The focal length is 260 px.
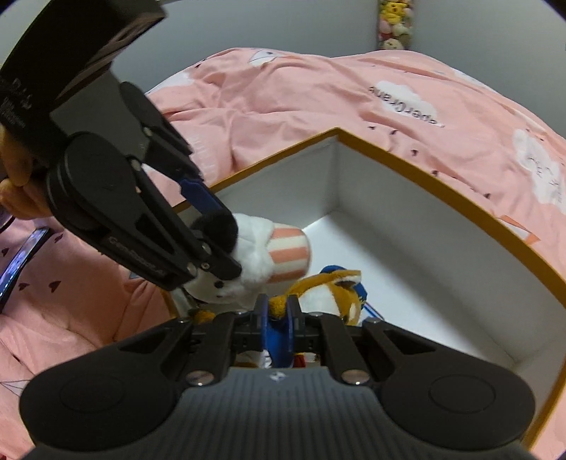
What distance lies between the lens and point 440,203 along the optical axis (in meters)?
0.18

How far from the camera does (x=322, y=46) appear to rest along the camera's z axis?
53.47 inches

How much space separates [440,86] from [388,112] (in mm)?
212

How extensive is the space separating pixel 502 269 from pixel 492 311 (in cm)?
4.8

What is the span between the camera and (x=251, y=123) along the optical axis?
14.16 inches

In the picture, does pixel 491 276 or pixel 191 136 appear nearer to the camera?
pixel 491 276

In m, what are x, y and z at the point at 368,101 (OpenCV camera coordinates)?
(0.159, -0.240, 0.405)

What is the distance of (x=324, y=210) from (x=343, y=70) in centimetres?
35.9

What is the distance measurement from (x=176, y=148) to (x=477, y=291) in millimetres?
251

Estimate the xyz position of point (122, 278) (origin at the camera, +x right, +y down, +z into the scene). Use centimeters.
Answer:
(-16.8, 4.4, 24.9)

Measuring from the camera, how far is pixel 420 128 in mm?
360

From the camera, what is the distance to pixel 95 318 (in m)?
0.22

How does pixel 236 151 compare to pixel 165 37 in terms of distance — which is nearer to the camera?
pixel 236 151

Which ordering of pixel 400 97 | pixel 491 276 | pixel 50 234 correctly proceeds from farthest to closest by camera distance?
pixel 400 97 > pixel 50 234 > pixel 491 276

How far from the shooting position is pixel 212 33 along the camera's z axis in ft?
3.35

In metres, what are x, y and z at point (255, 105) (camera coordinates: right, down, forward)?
(-0.036, -0.219, 0.403)

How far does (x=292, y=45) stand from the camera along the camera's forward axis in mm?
1267

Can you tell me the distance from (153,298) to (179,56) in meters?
1.27

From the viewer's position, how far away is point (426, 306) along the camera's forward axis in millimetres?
218

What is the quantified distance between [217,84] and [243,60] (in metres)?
0.07

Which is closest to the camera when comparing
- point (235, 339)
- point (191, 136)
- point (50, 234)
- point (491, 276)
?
point (235, 339)

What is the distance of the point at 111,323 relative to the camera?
0.23 meters

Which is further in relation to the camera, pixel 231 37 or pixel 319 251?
pixel 231 37
